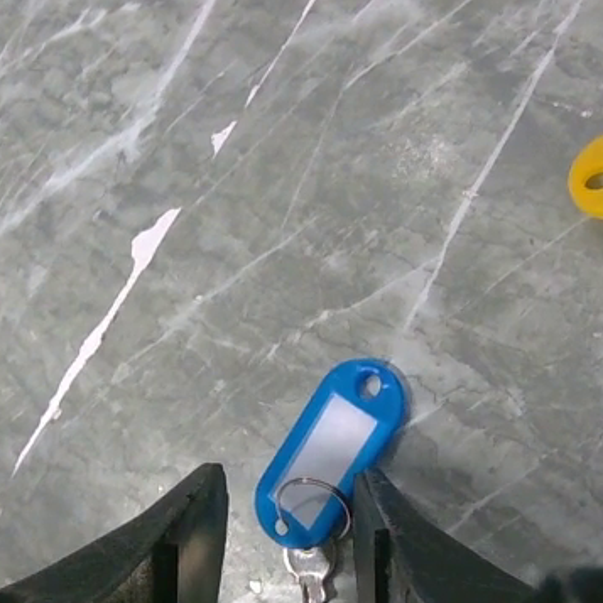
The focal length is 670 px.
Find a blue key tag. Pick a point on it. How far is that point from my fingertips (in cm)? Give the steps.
Where the fingertips would meet: pixel (301, 472), depth ≈ 14.9 cm
Blue key tag: pixel (357, 409), depth ≈ 15.1 cm
Forward = object depth - fingertip depth = 15.1 - 14.9 = 0.2 cm
Right of the fingertips ≈ 1.3 cm
Down from the fingertips ≈ -1.4 cm
Distance = √(forward² + right² + down²) = √(0.2² + 1.3² + (-1.4)²) = 1.9 cm
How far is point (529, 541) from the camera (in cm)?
13.6
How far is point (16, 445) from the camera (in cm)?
21.5
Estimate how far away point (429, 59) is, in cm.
16.1
